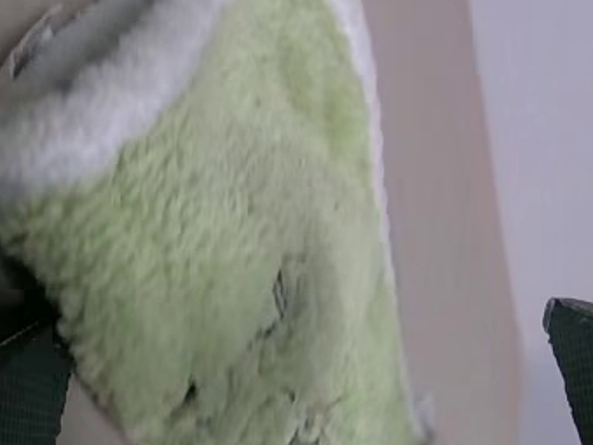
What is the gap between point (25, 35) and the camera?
0.09 m

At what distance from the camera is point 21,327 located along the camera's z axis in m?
0.08

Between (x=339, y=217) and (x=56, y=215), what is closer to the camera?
(x=56, y=215)

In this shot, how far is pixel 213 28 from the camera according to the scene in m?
0.10

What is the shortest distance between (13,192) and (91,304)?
0.02 metres

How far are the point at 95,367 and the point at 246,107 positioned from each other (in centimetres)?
4.9

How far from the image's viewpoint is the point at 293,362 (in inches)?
5.08

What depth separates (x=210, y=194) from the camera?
0.10 m

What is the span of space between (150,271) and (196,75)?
0.03 meters

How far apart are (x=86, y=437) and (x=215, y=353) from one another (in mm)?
23

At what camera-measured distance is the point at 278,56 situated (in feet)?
0.42

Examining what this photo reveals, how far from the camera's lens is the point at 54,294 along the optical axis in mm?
84

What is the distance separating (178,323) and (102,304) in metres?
0.01

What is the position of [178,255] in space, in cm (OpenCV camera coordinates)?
(-1.6, 0.5, 9.3)

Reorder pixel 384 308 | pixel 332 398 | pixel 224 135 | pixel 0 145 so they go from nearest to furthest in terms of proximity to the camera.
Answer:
pixel 0 145
pixel 224 135
pixel 332 398
pixel 384 308

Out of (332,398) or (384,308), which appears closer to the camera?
(332,398)

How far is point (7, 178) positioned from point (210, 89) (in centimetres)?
3.4

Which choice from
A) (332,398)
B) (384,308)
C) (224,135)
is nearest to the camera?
(224,135)

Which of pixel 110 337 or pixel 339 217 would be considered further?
pixel 339 217

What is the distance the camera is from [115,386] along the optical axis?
0.309ft

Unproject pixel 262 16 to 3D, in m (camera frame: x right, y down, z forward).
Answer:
(-0.006, -0.035, 0.120)

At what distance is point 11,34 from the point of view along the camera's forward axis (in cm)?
9.1

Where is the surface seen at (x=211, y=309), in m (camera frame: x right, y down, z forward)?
(-0.013, 0.013, 0.103)
